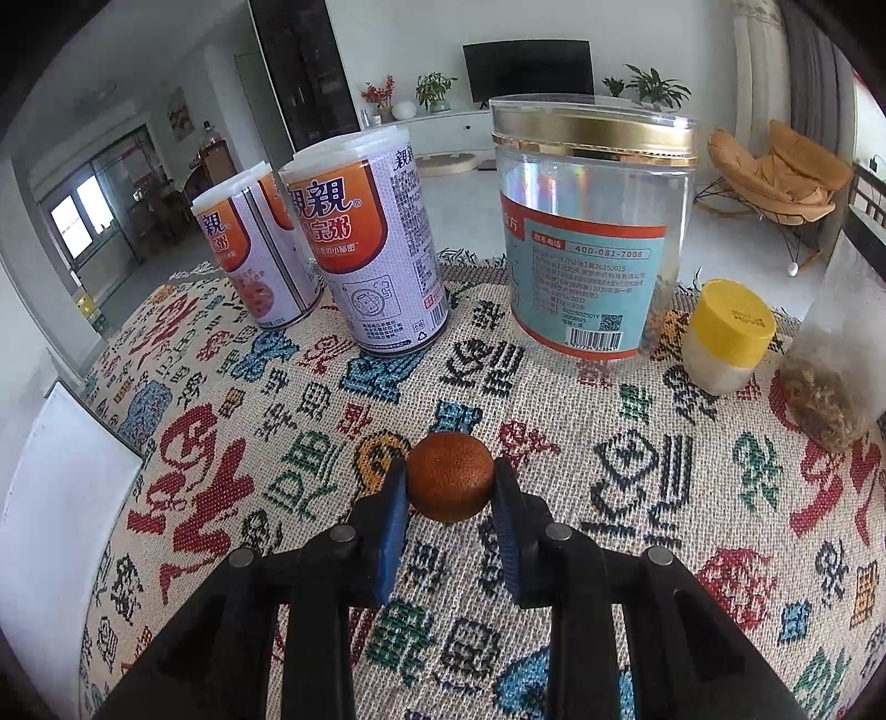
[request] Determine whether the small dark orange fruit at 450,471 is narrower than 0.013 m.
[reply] No
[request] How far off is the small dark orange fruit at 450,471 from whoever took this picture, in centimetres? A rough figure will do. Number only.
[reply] 11
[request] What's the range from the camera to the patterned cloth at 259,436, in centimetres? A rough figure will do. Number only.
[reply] 17
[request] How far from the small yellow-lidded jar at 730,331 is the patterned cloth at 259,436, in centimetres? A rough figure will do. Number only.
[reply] 24
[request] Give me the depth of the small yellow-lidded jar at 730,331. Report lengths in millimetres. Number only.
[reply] 112
